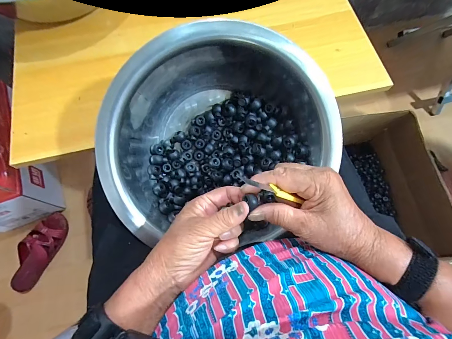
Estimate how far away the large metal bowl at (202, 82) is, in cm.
31.5
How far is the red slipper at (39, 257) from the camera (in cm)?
79.0
